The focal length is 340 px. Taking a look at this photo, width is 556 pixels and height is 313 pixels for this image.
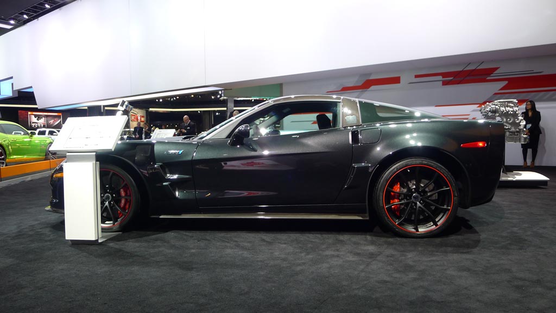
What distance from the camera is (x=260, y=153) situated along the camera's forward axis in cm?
277

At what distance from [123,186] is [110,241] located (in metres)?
0.47

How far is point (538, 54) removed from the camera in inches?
265

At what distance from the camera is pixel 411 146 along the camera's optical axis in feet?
8.72

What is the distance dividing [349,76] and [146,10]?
733 centimetres

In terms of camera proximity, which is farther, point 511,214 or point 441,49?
point 441,49

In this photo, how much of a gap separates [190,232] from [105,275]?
3.00 ft

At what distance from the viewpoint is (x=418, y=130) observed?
270 centimetres

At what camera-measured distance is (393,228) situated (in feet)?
8.84

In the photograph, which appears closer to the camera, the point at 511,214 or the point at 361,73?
the point at 511,214

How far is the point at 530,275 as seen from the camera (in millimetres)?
1995

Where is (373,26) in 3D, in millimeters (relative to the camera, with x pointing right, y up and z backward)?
(2058, 2792, -7234)

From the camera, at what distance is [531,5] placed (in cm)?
591

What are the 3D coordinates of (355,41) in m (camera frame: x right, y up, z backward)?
(1.73, 2.56, -7.49)

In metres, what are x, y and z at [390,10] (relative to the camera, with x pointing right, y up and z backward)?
(2.35, 3.05, -7.03)

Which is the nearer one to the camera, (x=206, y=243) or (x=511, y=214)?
(x=206, y=243)

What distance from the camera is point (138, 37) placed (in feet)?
38.9

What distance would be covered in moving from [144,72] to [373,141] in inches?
434

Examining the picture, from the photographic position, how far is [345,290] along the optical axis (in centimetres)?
184

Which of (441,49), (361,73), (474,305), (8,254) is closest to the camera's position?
(474,305)

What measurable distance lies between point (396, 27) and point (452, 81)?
1911 millimetres

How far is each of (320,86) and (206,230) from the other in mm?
7190

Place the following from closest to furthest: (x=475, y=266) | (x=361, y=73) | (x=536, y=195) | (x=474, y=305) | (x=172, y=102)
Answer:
(x=474, y=305) < (x=475, y=266) < (x=536, y=195) < (x=361, y=73) < (x=172, y=102)
